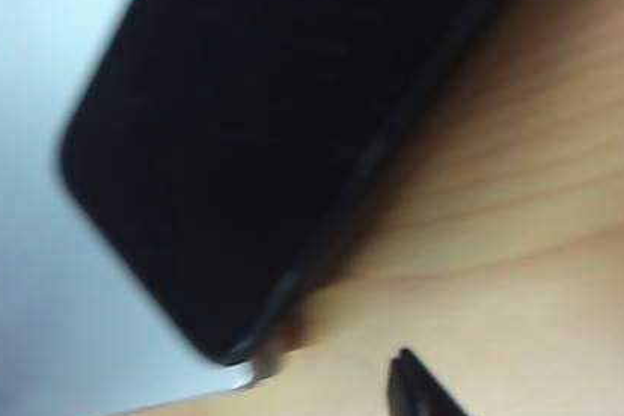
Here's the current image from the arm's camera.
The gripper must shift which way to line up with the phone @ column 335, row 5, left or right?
Confirmed: right.
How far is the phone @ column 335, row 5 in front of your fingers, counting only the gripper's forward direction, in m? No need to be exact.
Around 0.07 m forward.
